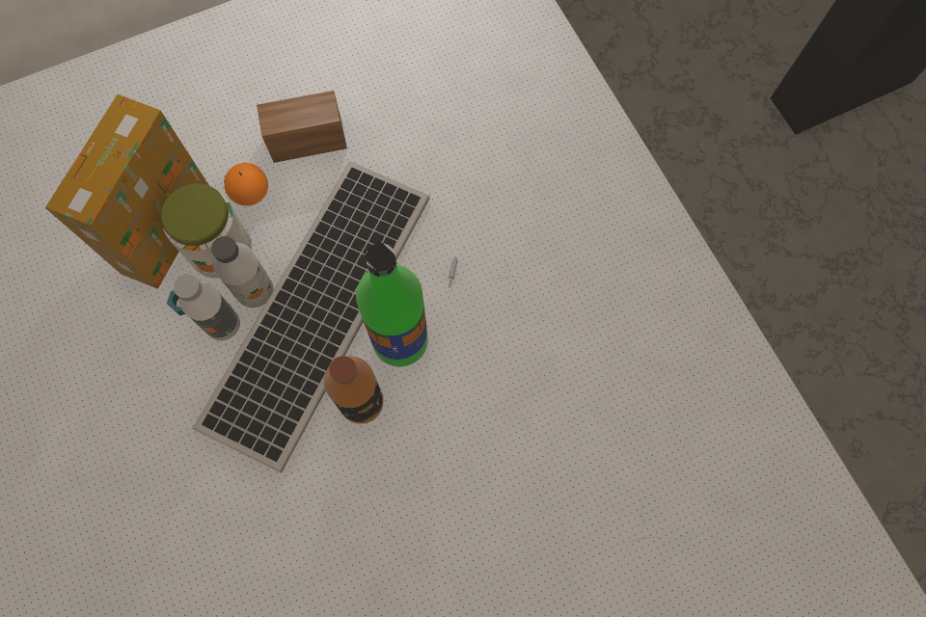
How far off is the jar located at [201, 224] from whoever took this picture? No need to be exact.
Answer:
98 cm
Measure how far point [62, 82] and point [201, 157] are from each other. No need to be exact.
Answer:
26 cm
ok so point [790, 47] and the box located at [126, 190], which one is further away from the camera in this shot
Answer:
point [790, 47]
